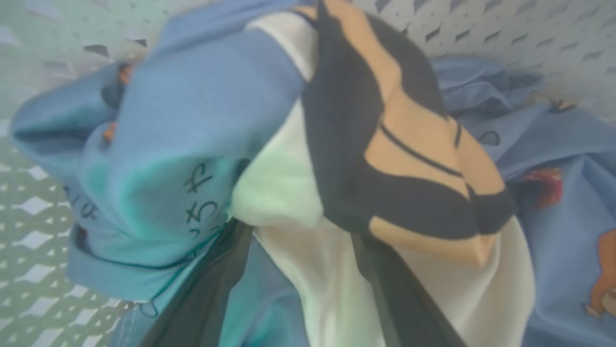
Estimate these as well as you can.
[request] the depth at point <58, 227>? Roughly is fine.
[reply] 10 cm
